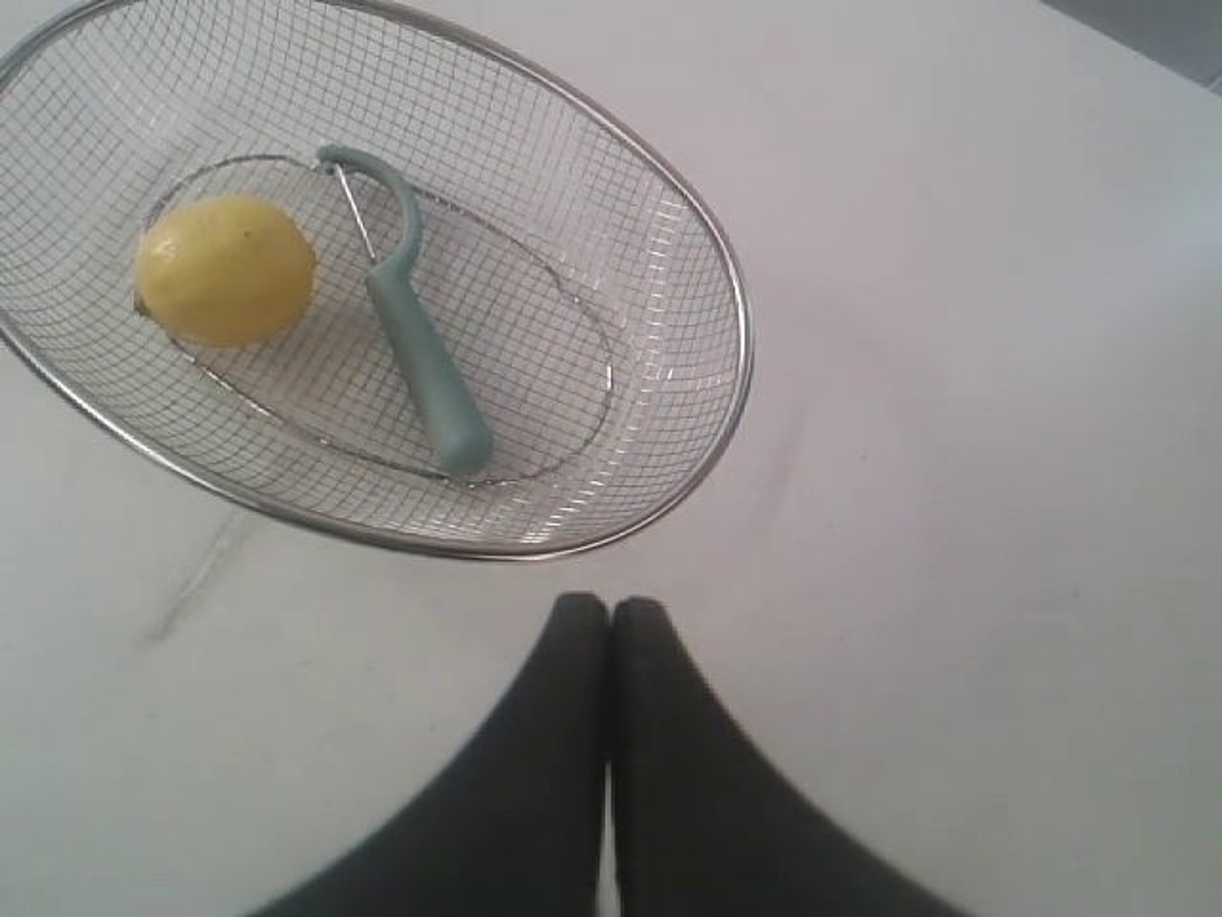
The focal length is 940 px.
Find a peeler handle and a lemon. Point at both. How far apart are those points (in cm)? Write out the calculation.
Peeler handle: at (455, 428), depth ≈ 38.0 cm
Lemon: at (226, 262), depth ≈ 35.4 cm
Gap across the image ≈ 10.2 cm
Depth gap = 38.0 − 35.4 = 2.6 cm
Straight-line distance = √(gap across the image² + depth gap²) = √(10.2² + 2.6²) = 10.5 cm
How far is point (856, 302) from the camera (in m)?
0.47
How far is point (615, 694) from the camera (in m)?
0.09
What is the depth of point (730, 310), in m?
0.38
